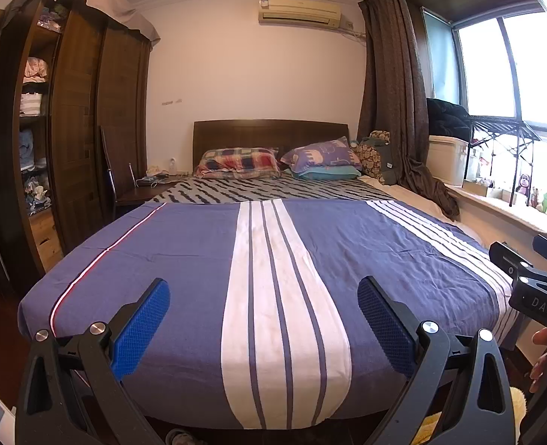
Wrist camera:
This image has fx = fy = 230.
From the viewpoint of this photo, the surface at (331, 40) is 6ft away.
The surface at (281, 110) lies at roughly 7ft from the camera.
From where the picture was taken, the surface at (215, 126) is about 6ft away.
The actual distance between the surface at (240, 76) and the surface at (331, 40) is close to 3ft.
